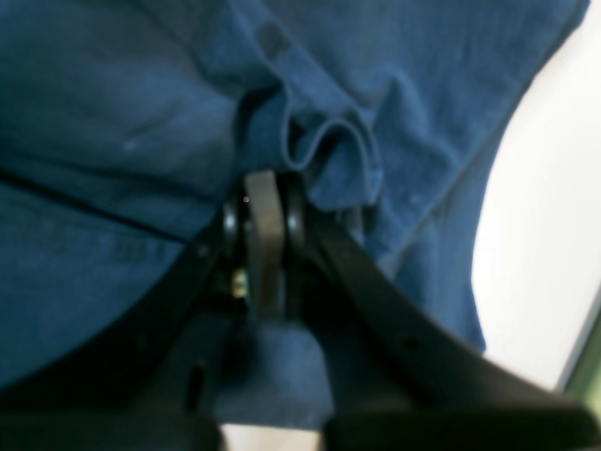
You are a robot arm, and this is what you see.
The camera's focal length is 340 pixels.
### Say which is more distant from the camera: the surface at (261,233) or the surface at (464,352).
The surface at (261,233)

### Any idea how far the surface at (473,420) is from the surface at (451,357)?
Approx. 0.02 m

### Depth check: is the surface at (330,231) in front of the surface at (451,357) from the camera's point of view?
No

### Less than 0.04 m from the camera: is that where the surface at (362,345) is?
No

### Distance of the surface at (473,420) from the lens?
Approx. 0.04 m

